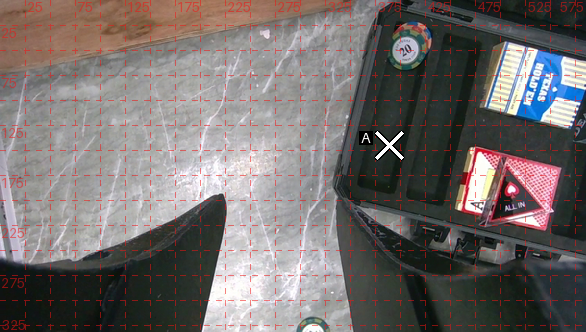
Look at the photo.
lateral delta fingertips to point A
My estimate is 11.0 cm right.
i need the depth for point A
Roughly 32.3 cm from the viewpoint.
